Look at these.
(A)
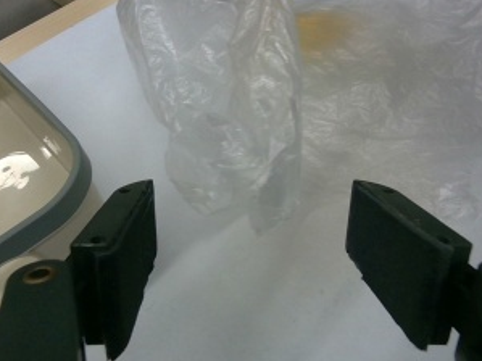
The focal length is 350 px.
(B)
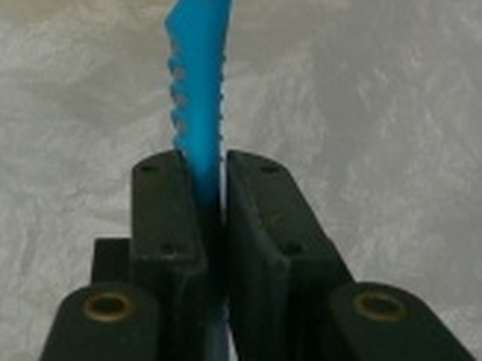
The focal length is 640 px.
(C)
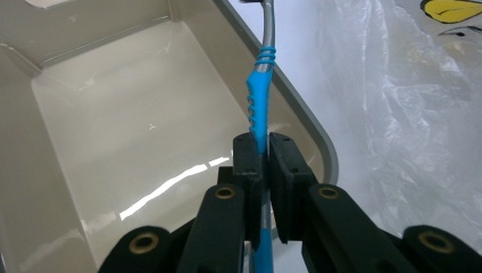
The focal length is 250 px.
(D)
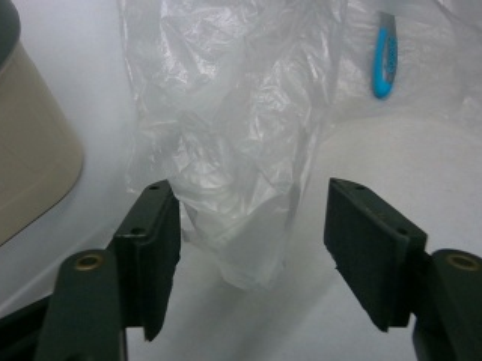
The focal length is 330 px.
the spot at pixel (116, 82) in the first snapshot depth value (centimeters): 35.4
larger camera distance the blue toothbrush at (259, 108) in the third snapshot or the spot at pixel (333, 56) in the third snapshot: spot at pixel (333, 56) in the third snapshot
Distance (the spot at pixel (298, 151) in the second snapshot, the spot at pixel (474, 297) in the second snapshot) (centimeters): 5.7
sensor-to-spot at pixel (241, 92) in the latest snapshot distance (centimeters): 18.3
